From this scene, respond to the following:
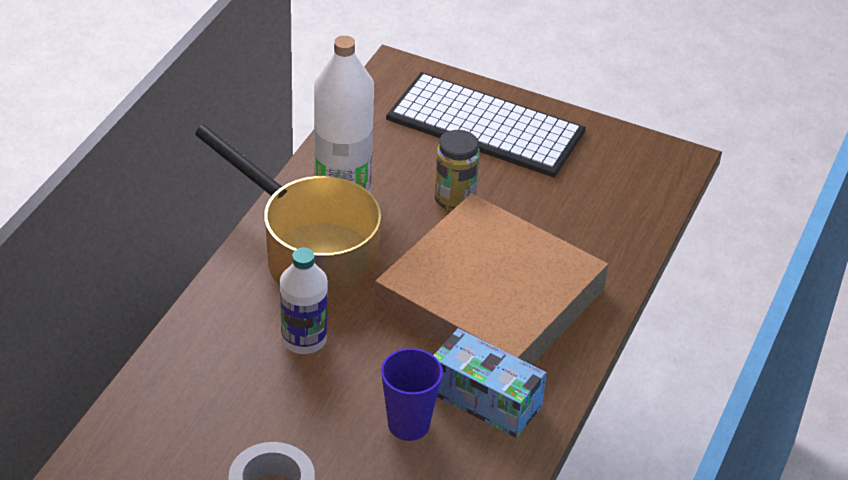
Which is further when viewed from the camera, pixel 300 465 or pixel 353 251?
pixel 353 251

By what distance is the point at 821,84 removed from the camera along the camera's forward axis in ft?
13.070

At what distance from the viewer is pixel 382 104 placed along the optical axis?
2.888 metres

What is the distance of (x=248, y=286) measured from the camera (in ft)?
8.427

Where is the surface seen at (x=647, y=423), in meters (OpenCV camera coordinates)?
(0.414, 0.340, 3.223)

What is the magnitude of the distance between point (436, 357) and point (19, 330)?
619mm

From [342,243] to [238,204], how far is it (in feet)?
1.765

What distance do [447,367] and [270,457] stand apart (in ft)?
0.896

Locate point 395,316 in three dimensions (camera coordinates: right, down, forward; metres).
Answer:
(-0.041, 0.111, 2.529)

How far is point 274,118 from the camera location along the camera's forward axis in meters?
3.154

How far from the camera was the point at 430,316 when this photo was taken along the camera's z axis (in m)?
2.477

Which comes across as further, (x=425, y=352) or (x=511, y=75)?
(x=511, y=75)

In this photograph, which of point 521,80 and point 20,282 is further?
point 521,80

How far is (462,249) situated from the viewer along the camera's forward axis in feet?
8.417

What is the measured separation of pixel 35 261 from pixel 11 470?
35.5 centimetres

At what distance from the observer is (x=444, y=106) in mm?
2864

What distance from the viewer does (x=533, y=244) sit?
8.463ft
